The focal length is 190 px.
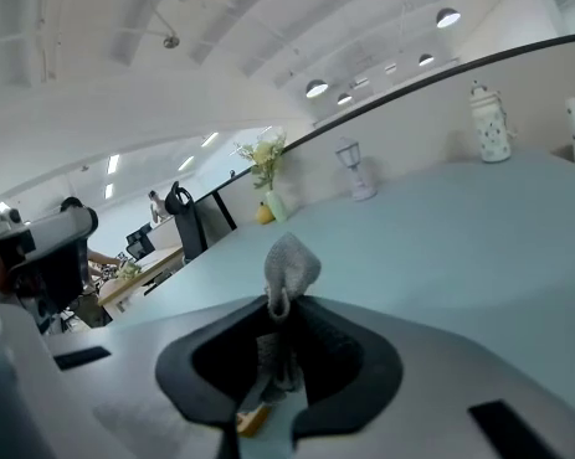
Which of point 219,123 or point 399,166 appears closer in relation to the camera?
point 399,166

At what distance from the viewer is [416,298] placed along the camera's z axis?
0.602ft

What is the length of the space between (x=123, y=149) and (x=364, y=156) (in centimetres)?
274.6

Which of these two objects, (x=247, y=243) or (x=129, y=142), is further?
(x=129, y=142)

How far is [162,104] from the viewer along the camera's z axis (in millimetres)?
2109

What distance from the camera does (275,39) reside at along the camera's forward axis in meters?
2.711

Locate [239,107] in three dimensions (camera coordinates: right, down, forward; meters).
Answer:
(-1.025, -2.523, 3.332)

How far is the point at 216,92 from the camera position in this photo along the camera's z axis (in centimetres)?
289.1

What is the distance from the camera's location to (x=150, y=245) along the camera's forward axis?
261.6cm

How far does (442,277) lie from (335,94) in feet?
21.089

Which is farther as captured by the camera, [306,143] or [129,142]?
[129,142]

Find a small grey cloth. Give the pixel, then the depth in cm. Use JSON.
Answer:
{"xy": [287, 266], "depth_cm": 10.8}

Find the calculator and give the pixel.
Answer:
[252,419]

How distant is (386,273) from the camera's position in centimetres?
24.1

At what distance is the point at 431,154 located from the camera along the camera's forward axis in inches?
18.25

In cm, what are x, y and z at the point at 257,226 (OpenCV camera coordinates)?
(-13.2, -1.2, 82.6)

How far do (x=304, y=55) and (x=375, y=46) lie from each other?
1.980 metres

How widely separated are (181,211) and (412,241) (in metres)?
1.130

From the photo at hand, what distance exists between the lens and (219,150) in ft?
17.512
